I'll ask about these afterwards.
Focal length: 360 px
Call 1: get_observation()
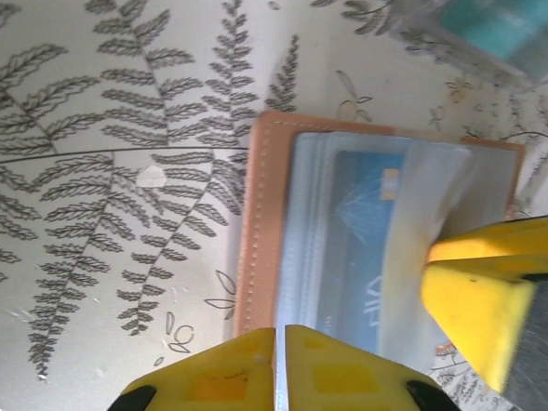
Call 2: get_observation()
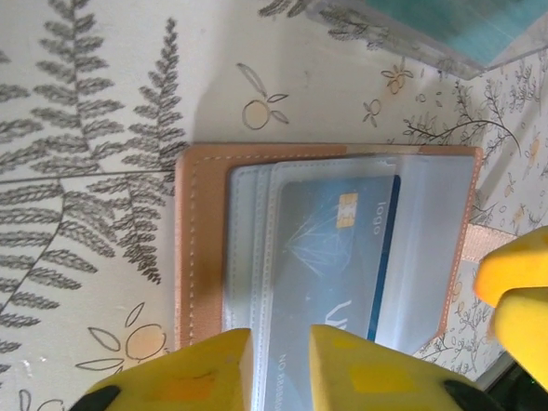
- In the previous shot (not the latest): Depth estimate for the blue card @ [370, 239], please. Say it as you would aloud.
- fourteen centimetres
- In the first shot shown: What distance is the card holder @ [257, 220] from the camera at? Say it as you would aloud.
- eleven centimetres
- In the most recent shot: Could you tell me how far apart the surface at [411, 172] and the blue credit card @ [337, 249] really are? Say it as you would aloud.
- four centimetres
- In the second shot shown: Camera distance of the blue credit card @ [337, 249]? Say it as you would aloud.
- twelve centimetres
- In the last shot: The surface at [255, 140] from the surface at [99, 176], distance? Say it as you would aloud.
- four centimetres
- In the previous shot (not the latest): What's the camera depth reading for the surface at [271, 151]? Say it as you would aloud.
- eleven centimetres
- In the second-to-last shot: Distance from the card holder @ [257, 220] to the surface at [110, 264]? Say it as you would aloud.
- four centimetres
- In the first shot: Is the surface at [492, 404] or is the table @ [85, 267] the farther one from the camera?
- the surface at [492, 404]
